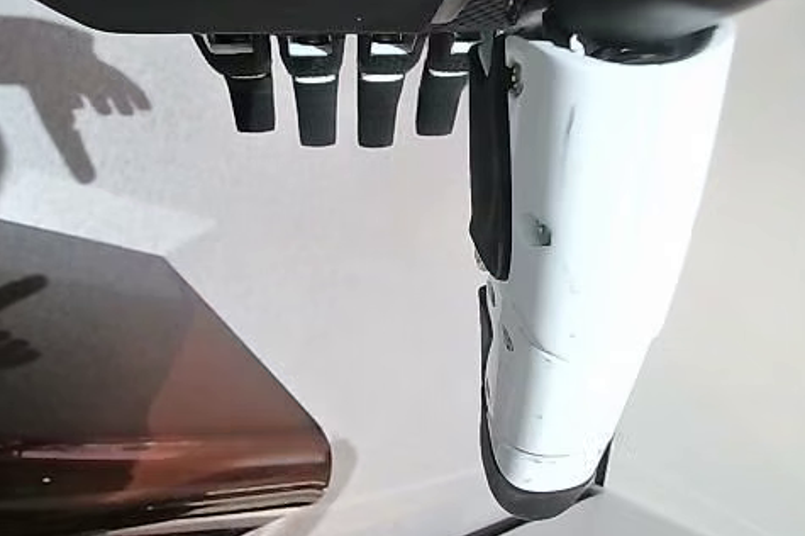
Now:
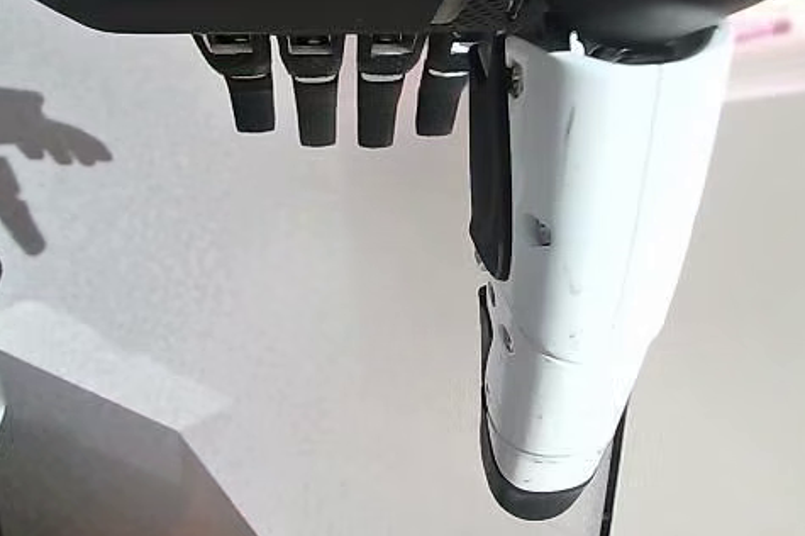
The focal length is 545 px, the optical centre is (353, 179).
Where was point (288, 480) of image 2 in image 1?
[292, 284]
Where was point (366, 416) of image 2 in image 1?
[365, 217]
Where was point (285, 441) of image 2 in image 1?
[281, 250]
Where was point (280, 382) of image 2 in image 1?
[264, 197]
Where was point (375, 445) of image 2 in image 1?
[379, 241]
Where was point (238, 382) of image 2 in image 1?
[216, 202]
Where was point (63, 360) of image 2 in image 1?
[11, 205]
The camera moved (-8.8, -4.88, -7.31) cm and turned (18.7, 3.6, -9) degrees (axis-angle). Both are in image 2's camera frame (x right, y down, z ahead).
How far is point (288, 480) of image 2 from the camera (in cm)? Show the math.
Match in image 1: (292, 284)
Lens distortion: small
Corrected for the turn = (292, 284) rotated by (-18.7, -3.6, 9) degrees = (214, 474)
Shift in x = 214 − 288 = -74 px
Pixels from centre = 214 − 353 = -139 px
Depth = (focal length × move right − pixels from centre × move ahead) / shift = (545 × (-8.8) − (-139) × (-7.31)) / (-74) = (-4796 − 1016.09) / (-74) = -5812.09 / (-74) = 78.5 cm
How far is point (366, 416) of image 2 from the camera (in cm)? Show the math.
Match in image 1: (365, 217)
Lens distortion: small
Corrected for the turn = (365, 217) rotated by (-18.7, -3.6, 9) degrees = (309, 405)
Shift in x = 309 − 366 = -57 px
Pixels from centre = 309 − 353 = -44 px
Depth = (focal length × move right − pixels from centre × move ahead) / shift = (545 × (-8.8) − (-44) × (-7.31)) / (-57) = (-4796 − 321.64) / (-57) = -5117.64 / (-57) = 89.8 cm
